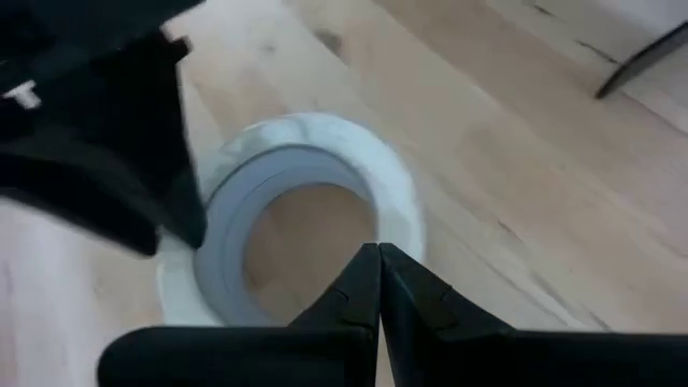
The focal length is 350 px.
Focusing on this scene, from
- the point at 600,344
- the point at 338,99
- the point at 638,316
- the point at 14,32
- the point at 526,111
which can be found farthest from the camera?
the point at 338,99

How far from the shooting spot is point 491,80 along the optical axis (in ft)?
0.605

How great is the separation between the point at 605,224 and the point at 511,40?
110 mm

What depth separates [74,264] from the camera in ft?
0.684

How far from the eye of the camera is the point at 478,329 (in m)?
0.056

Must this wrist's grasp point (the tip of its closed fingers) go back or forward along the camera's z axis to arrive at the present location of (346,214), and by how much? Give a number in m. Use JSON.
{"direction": "forward", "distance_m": 0.067}

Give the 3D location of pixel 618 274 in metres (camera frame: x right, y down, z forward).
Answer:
(0.108, 0.032, 0.136)

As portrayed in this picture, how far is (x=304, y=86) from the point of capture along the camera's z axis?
21.6 cm

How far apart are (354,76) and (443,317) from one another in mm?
175

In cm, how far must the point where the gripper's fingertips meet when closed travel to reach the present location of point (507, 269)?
7.1

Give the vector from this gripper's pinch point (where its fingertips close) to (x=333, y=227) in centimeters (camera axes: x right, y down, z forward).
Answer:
(-1.7, -0.2, 6.6)

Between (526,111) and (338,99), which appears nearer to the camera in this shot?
(526,111)

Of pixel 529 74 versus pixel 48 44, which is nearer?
pixel 48 44

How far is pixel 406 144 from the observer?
18.3 cm

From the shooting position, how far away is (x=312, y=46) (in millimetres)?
228

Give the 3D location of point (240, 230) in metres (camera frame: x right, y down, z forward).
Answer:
(-0.055, 0.019, 0.179)

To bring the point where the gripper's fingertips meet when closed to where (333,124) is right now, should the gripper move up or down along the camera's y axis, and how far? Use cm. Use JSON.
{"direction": "up", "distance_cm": 4.8}

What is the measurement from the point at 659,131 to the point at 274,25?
0.757 feet

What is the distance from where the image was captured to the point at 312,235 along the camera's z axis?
17.6 cm

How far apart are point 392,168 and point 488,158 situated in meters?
0.056

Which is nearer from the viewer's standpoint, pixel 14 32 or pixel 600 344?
pixel 600 344

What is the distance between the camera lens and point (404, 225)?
0.465 feet

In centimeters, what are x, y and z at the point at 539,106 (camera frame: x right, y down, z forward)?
(9.6, -4.4, 17.2)

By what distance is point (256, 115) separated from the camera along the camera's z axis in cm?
21.7

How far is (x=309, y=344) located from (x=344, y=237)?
13.8cm

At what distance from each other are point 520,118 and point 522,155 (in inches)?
0.81

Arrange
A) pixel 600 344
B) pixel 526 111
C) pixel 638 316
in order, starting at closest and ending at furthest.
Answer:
pixel 600 344, pixel 638 316, pixel 526 111
